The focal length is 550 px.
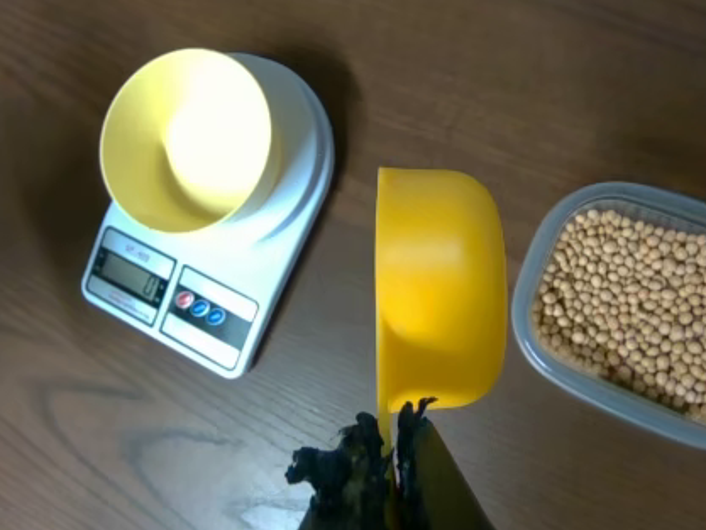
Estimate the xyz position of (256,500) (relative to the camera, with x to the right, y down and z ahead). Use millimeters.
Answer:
(-70, 171, 401)

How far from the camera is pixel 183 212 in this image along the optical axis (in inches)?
14.96

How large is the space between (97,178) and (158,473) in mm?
240

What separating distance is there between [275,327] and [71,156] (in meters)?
0.231

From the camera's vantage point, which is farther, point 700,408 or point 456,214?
point 700,408

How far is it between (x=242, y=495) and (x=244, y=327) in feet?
0.409

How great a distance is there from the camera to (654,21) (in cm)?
36.3

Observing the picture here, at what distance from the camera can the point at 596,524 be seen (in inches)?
13.52

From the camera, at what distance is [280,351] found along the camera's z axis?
40.6 cm

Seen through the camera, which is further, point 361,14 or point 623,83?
point 361,14

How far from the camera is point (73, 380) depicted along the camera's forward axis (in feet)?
1.466

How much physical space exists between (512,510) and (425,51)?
325 mm

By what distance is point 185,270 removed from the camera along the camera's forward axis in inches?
16.02

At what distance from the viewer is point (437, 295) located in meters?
0.099

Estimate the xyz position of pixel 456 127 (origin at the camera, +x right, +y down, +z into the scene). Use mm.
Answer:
(74, -98, 390)

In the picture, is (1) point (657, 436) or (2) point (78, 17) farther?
(2) point (78, 17)

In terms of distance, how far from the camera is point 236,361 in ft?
1.301

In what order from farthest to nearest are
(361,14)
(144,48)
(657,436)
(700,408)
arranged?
1. (144,48)
2. (361,14)
3. (657,436)
4. (700,408)

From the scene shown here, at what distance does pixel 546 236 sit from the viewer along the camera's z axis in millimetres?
303

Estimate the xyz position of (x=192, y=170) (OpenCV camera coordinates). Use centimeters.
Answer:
(-11.2, -6.6, 38.9)

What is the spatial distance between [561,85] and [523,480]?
26.9 cm

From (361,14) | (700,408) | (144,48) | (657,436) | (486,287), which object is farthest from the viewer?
(144,48)

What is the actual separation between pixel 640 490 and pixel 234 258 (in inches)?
12.23
